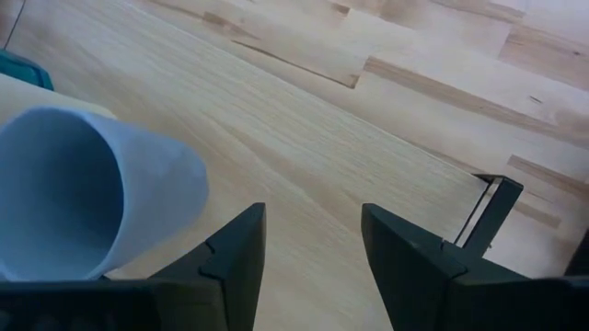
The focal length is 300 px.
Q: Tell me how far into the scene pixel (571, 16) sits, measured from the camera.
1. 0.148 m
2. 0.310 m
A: 2
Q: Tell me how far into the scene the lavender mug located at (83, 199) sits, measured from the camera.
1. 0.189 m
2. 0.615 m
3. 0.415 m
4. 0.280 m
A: 1
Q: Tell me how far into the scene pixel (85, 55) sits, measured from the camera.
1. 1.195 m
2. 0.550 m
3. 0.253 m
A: 3
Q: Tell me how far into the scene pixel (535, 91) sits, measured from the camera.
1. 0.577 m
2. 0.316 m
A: 2
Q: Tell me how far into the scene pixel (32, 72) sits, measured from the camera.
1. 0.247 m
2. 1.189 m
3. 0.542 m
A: 1
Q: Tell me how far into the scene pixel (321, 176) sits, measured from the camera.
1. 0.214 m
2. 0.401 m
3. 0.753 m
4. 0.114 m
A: 1
